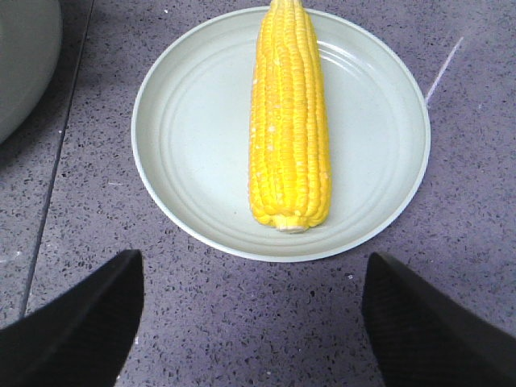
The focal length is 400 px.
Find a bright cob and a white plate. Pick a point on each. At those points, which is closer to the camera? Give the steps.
Bright cob: pixel (289, 144), depth ≈ 23.1 cm
White plate: pixel (190, 114), depth ≈ 28.7 cm
Comparison: 23.1 < 28.7
Closer: bright cob
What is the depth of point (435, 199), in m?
0.27
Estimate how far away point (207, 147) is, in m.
0.28
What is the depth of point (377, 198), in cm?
26.1
